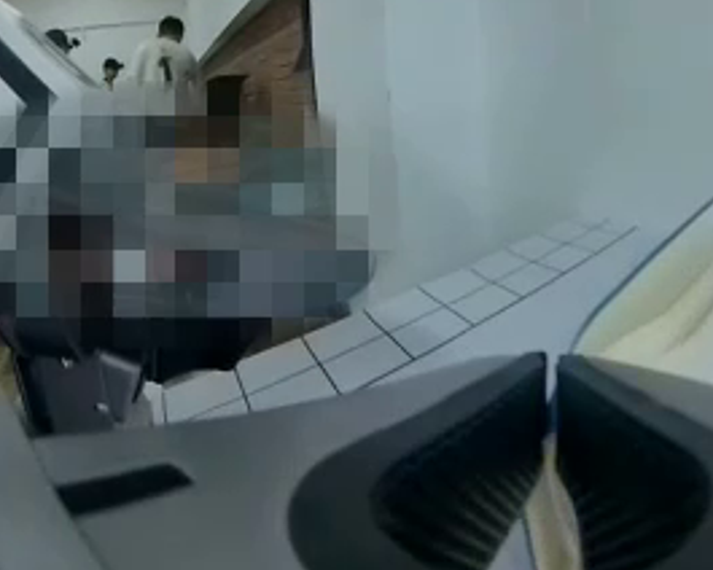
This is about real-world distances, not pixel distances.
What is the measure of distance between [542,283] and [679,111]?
28.6 cm

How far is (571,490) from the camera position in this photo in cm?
10.1

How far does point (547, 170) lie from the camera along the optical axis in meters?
0.611

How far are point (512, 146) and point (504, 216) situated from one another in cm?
15.3

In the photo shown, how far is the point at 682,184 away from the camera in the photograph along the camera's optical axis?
0.396 m

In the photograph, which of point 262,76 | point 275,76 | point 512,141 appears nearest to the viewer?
point 512,141

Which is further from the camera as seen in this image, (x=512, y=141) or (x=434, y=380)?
(x=512, y=141)

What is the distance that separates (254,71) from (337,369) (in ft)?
7.730

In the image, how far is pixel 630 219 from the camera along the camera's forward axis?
0.494 m

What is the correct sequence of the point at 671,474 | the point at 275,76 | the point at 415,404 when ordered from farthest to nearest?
the point at 275,76
the point at 415,404
the point at 671,474

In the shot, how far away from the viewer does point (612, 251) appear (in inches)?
17.51

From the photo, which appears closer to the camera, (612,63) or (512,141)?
(612,63)

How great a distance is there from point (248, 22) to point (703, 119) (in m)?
2.502

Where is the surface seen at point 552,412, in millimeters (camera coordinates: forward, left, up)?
(105, -49, -38)

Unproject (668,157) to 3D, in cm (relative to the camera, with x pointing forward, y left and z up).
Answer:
(39.8, -39.1, 14.9)

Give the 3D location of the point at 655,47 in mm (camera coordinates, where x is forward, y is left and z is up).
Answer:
(346, -352, 288)

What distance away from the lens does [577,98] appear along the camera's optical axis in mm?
495

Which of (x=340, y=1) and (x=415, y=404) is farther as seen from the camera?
(x=340, y=1)

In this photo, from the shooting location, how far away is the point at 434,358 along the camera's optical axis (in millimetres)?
371

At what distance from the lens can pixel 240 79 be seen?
2.215 meters

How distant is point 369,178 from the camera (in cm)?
79.7

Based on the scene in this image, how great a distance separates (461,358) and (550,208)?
0.413 metres

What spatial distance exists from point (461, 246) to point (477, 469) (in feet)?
2.398
